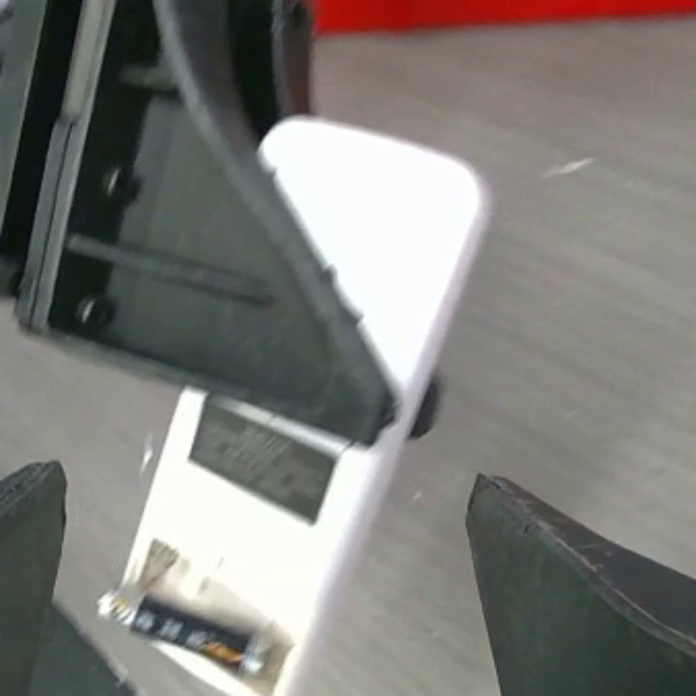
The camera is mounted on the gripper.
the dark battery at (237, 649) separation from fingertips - 55 millimetres
